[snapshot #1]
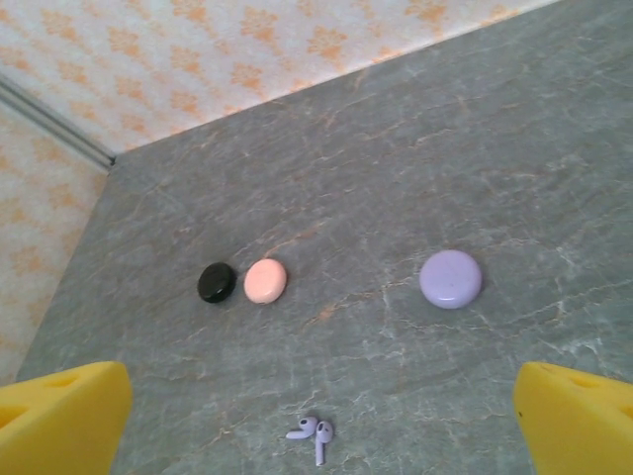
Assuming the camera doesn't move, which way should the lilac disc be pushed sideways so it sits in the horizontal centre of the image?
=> Left.
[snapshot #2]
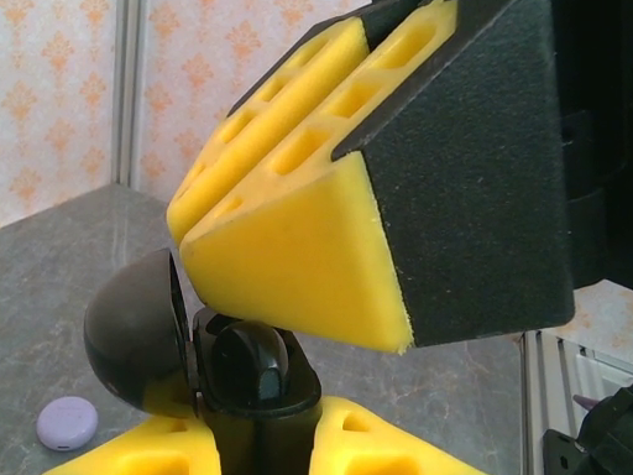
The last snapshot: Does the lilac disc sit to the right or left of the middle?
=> Left.
